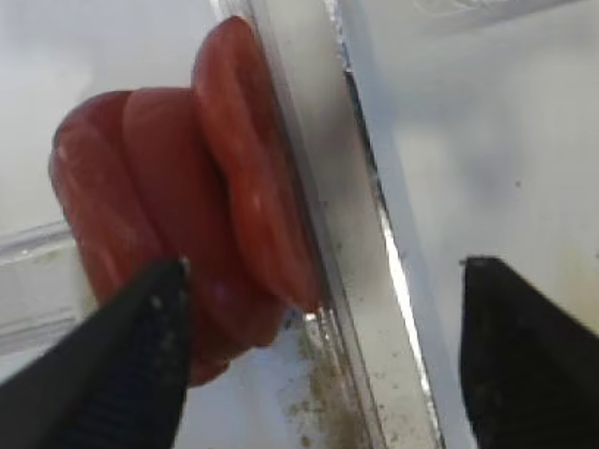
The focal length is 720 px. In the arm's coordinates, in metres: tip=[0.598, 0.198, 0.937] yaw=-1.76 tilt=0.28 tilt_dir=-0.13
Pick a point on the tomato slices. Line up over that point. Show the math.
Tomato slices: at (194, 213)
Where the gripper would land: (325, 199)
Error right in the picture ≈ -0.031 m
Error up in the picture ≈ 0.007 m
Picture right, in the arm's axes = (cos(yaw), sin(yaw)) = (cos(-1.76), sin(-1.76)) = (-0.188, -0.982)
Picture up, in the arm's axes = (-sin(yaw), cos(yaw)) = (0.982, -0.188)
Move = error right × picture right + error up × picture up = -0.031 × (-0.188, -0.982) + 0.007 × (0.982, -0.188) = (0.013, 0.029) m
Target = tip + move = (0.598, 0.198) + (0.013, 0.029) = (0.611, 0.227) m
Distance to move = √(0.013² + 0.029²) = 0.032 m
Lined up to begin with (within 0.02 m)? 0.032 ≥ 0.02, so no
